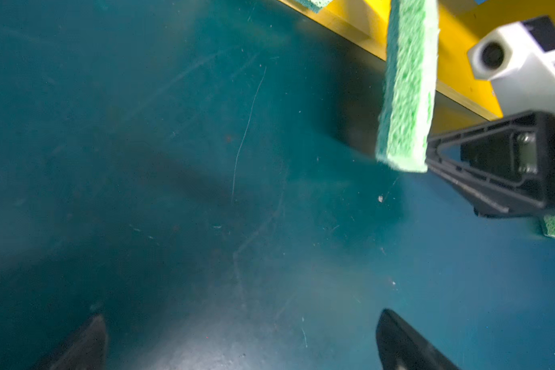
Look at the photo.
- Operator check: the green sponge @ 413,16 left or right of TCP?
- I'd say right.
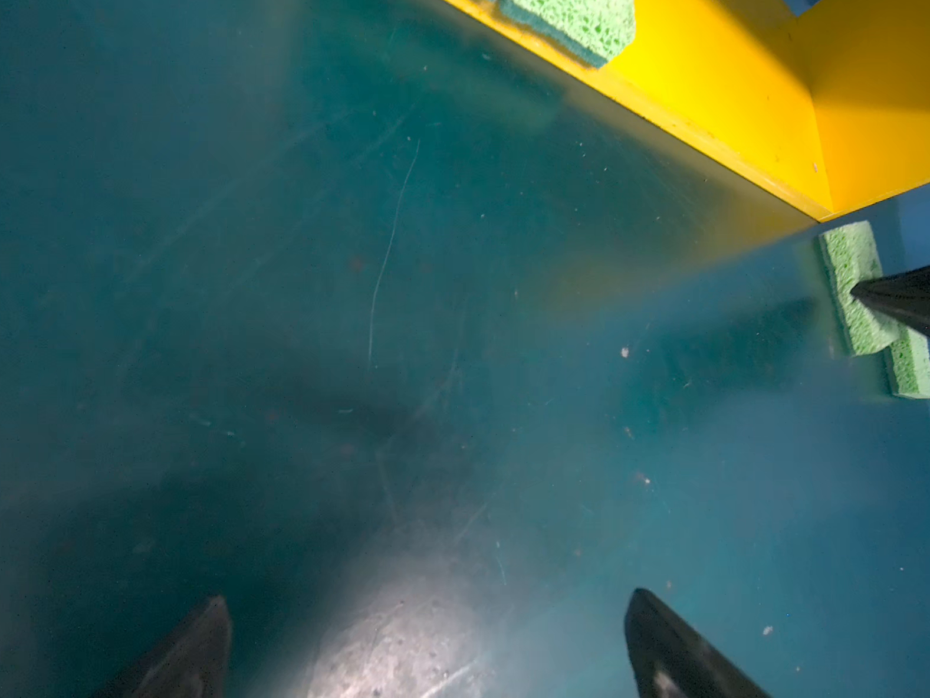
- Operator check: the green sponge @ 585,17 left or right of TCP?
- I'd say right.
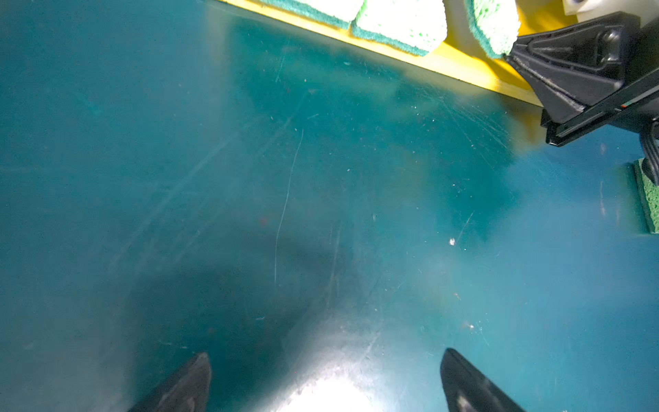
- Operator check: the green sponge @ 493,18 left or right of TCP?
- I'd say right.
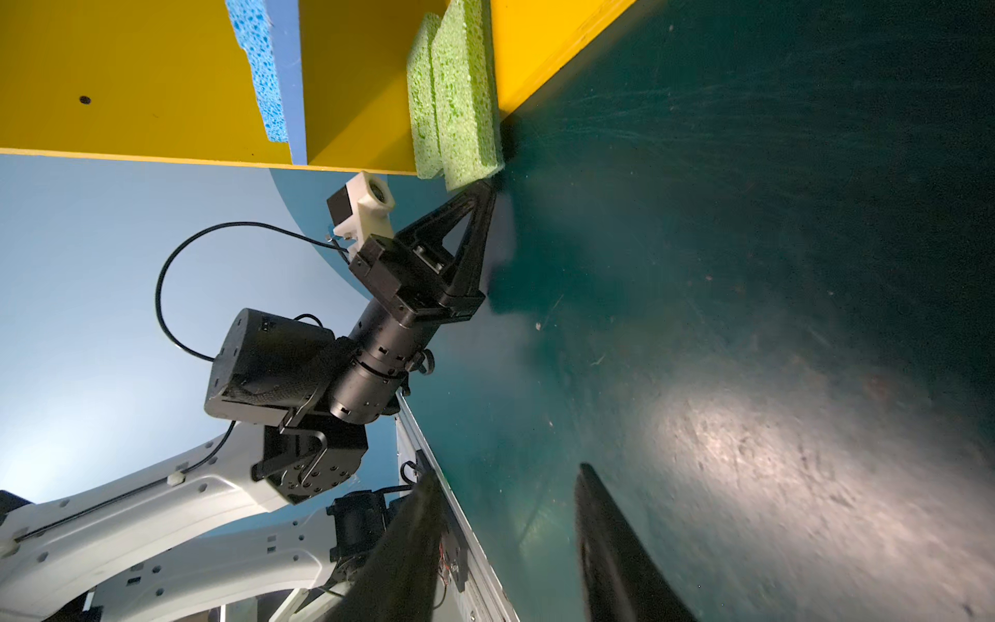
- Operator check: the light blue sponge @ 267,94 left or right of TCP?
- I'd say left.
